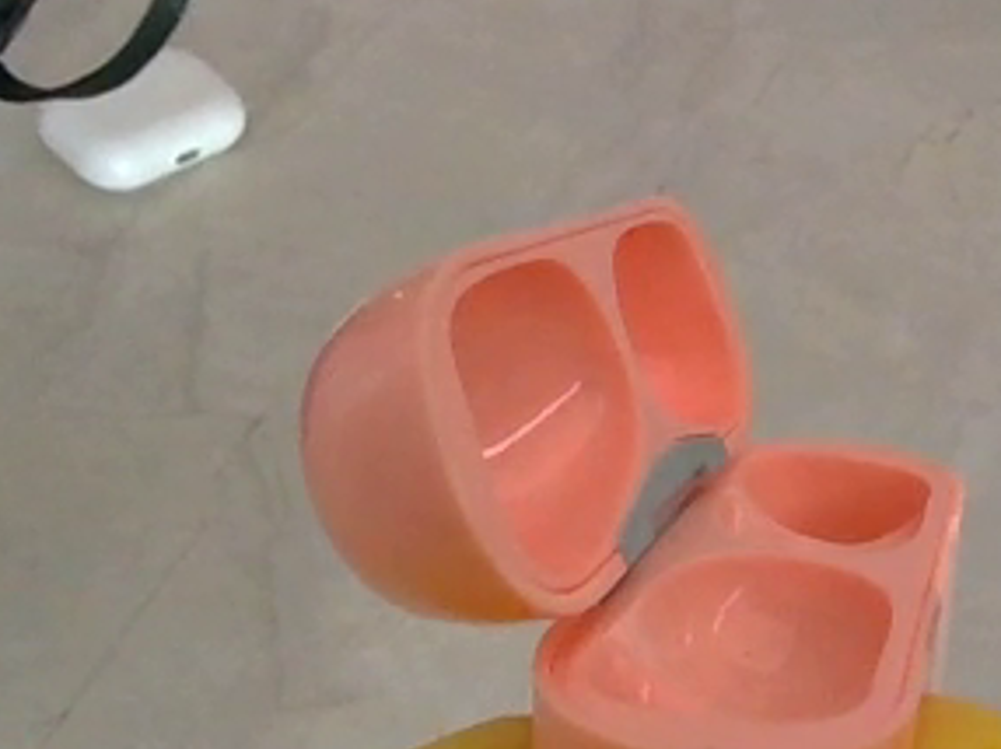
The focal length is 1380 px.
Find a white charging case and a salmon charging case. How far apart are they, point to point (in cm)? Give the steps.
White charging case: at (176, 117), depth ≈ 43.6 cm
Salmon charging case: at (526, 421), depth ≈ 8.8 cm
Offset in the image plane ≈ 16.9 cm
Depth offset = 43.6 − 8.8 = 34.8 cm
Distance = √(offset in the image plane² + depth offset²) = √(16.9² + 34.8²) = 38.7 cm
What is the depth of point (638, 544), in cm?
8.8
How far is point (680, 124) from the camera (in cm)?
53.3
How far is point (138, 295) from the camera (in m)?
0.408
